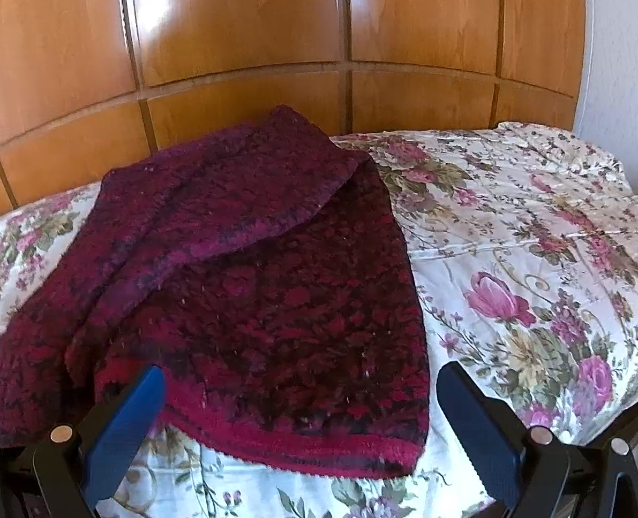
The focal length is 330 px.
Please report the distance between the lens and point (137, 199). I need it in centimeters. Close to 25.7 centimeters.
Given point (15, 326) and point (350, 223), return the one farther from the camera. Point (350, 223) lies farther out.
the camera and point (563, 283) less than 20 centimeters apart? no
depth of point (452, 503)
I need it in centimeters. 15.8 centimeters.
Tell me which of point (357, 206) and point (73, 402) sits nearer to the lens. Point (73, 402), I think.
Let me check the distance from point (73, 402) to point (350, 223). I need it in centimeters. I'd say 28.1 centimeters.
